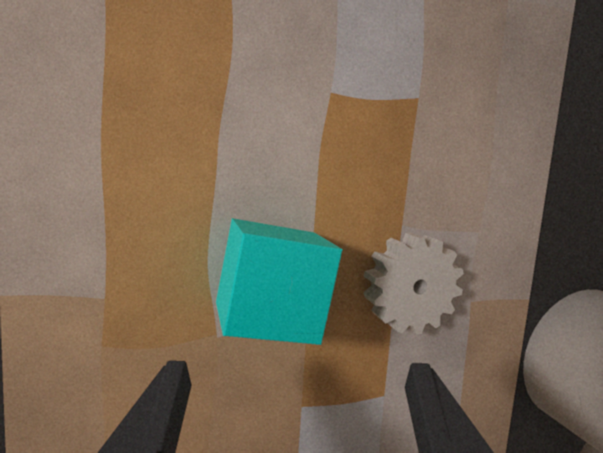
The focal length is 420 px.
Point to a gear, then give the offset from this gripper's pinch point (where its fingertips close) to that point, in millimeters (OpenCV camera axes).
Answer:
(402, 277), offset (43, -21, 54)

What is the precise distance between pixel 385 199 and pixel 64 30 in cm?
13.3

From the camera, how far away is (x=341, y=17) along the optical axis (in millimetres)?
164

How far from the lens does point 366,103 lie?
6.77 inches

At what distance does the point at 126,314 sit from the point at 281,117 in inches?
3.77

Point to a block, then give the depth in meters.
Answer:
[276,283], 0.138 meters

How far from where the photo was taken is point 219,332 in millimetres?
171

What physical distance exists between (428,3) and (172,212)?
133mm

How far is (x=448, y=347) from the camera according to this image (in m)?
0.203

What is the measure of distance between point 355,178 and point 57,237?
115 millimetres

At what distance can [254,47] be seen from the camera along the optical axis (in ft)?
0.515

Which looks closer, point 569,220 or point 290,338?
point 290,338

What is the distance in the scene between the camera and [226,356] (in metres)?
0.174

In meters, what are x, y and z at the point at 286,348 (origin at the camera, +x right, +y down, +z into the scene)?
(-0.006, 0.052, 0.180)

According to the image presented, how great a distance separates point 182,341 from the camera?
0.168 metres

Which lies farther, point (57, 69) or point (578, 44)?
point (578, 44)

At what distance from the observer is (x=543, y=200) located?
20.3cm

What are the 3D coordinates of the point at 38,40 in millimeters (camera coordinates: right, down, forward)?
(-87, -61, 139)

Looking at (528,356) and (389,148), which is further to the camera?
(528,356)
